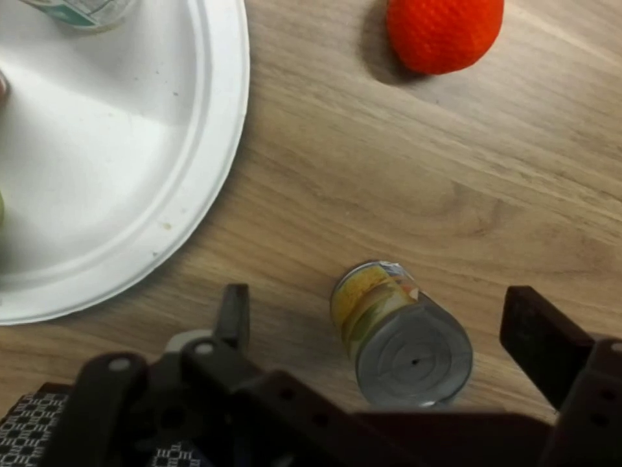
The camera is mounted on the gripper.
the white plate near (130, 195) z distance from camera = 209 mm
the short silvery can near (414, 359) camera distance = 180 mm
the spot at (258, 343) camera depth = 237 mm
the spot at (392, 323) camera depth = 173 mm
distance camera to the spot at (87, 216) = 210 mm
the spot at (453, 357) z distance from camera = 180 mm
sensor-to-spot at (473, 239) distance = 240 mm
